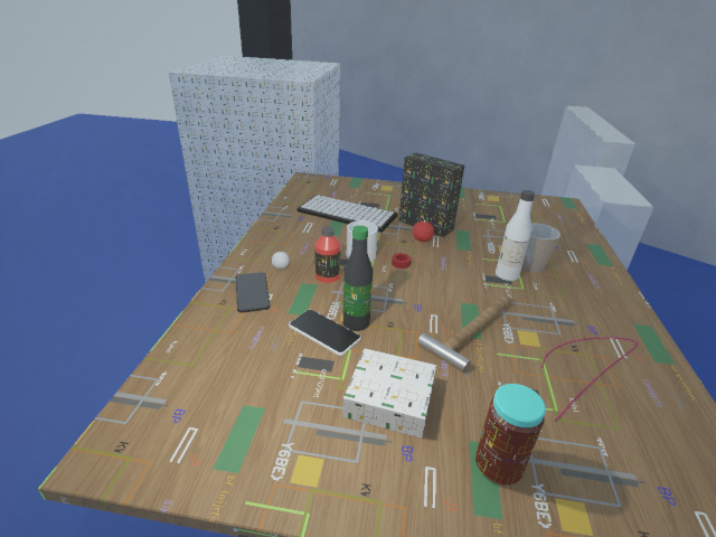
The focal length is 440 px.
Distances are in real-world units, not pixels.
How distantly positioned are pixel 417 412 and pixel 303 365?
9.96 inches

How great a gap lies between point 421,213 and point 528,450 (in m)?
0.845

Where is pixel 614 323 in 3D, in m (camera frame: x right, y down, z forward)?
(0.584, 0.126, 1.011)

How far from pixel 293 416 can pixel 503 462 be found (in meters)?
0.343

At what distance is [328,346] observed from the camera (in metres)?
0.899

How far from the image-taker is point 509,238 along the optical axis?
1097 millimetres

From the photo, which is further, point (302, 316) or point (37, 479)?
point (37, 479)

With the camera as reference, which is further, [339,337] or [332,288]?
[332,288]

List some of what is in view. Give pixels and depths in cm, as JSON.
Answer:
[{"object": "bottle", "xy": [357, 283], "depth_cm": 88.9}, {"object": "cup", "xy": [539, 247], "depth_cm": 113.6}, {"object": "phone", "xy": [252, 292], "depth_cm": 104.6}, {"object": "jar", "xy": [510, 433], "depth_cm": 60.5}]

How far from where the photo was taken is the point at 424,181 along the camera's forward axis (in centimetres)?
130.1

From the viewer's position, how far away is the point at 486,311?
38.99 inches

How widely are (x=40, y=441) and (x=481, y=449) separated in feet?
5.898

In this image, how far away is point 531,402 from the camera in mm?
618

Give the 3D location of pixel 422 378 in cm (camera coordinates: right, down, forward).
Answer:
(11.3, 19.3, 78.0)

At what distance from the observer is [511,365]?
885mm

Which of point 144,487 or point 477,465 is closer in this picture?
point 144,487

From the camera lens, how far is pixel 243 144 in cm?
190.3

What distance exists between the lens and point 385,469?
68.2cm
